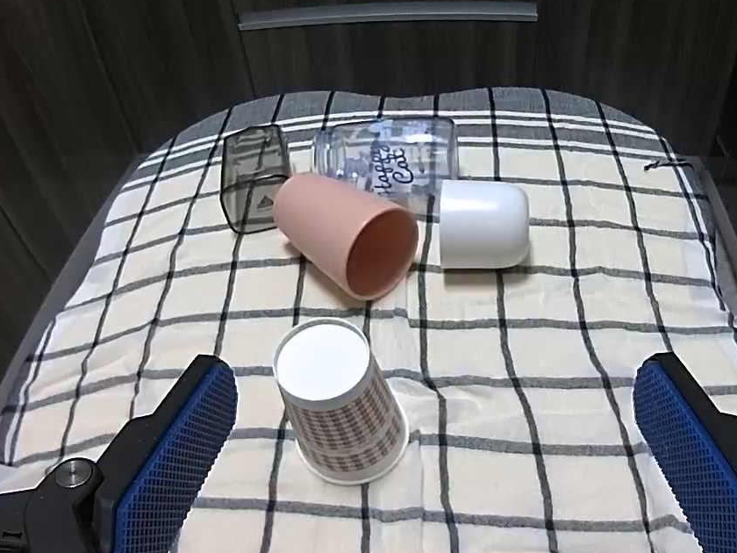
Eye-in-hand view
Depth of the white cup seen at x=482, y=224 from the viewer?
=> Around 0.386m
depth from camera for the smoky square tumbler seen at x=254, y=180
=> Around 0.440m
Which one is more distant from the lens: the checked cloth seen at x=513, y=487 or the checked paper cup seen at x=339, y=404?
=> The checked cloth
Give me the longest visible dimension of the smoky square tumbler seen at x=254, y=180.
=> Around 0.101m
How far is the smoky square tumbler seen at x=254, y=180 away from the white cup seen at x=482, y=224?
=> Around 0.197m
